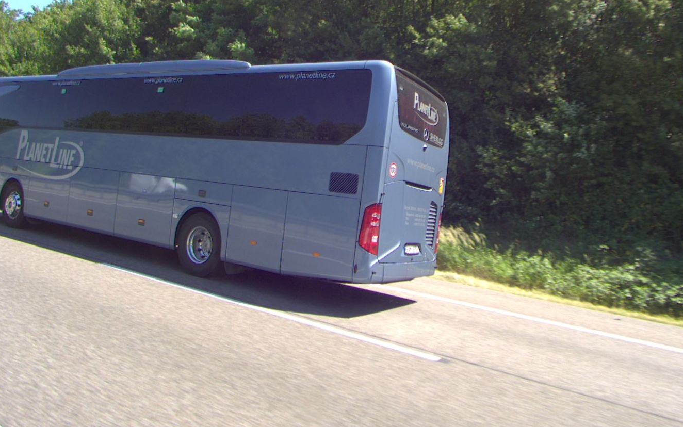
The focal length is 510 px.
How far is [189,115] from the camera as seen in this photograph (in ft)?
29.0

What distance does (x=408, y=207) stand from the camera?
6.46 meters

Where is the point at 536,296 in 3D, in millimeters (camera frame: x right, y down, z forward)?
(4514, 1843, 11721)

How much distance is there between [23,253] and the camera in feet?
29.5

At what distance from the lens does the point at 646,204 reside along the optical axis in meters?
14.8

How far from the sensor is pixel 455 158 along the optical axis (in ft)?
21.2

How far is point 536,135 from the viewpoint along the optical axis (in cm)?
1724

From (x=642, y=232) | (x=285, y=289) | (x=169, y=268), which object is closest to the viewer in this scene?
(x=285, y=289)

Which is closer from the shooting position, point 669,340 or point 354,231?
point 354,231

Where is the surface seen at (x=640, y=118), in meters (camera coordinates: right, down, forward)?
(8.86, -2.70, 14.84)

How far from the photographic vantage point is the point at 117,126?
9.72m

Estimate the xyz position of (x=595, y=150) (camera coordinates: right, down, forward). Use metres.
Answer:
(7.60, -1.82, 15.07)

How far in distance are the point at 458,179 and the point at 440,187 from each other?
402 millimetres

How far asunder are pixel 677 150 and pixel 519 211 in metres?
5.14

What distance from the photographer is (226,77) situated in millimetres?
8343

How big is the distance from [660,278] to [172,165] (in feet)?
38.5

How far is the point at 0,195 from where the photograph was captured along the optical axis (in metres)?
12.0

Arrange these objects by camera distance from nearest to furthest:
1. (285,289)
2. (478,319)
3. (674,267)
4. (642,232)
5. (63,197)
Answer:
(478,319) → (285,289) → (63,197) → (674,267) → (642,232)

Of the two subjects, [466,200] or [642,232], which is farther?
[642,232]

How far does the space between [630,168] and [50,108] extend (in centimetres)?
1550

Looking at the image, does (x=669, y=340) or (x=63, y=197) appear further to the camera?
(x=63, y=197)

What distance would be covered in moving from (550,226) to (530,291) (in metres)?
3.86

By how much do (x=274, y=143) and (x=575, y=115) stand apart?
38.7ft
